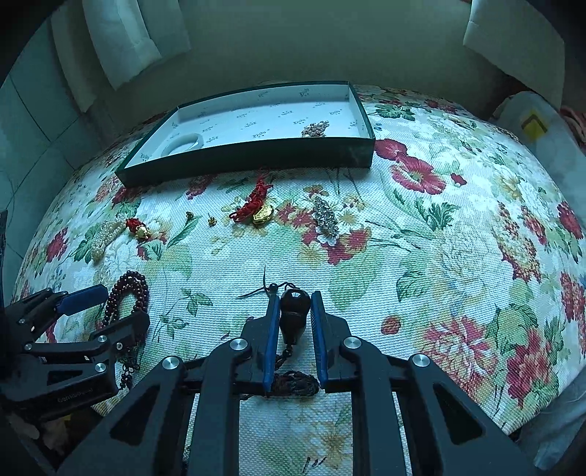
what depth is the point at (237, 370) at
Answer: About 6.8 cm
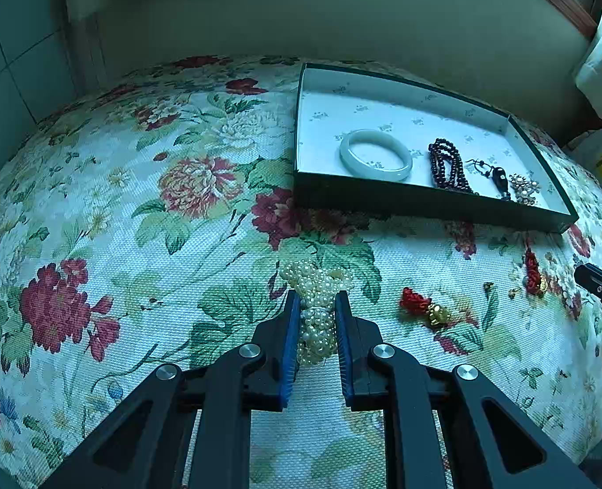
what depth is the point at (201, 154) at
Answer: About 22.6 cm
